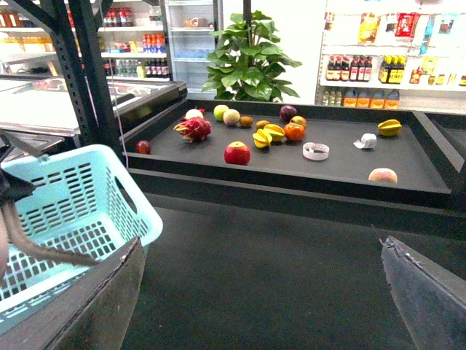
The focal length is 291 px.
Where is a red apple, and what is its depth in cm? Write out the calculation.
Position in the image: (237, 153)
Opposite edges: (225, 151), (250, 154)
Apparent size = √((250 - 225)² + (154 - 151)²) = 25 px
True size ≈ 9.3 cm
Depth = focal length × true size / apparent size = 291 × 9.3 / 25 = 108.3 cm
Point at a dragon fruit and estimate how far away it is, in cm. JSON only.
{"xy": [194, 129], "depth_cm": 120.1}
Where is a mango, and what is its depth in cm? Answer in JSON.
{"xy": [390, 127], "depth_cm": 122.2}
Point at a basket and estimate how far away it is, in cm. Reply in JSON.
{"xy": [66, 211], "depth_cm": 62.5}
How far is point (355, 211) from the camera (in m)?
0.736
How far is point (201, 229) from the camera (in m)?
0.744
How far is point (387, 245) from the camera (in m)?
0.095
